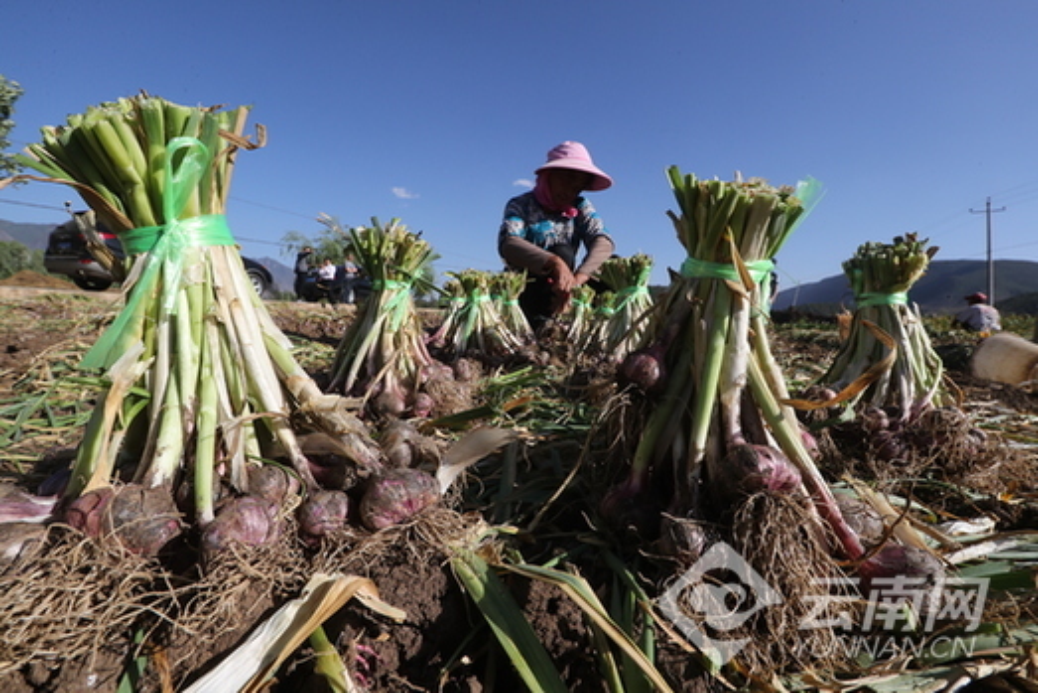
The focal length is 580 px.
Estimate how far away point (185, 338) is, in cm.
114.4
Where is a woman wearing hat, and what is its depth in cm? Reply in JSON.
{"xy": [556, 231], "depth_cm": 287.9}
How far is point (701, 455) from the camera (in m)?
1.168
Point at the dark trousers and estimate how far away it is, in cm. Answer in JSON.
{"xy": [544, 290], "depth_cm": 335.7}
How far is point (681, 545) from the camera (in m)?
1.074
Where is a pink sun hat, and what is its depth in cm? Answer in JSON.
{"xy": [576, 163], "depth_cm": 269.3}
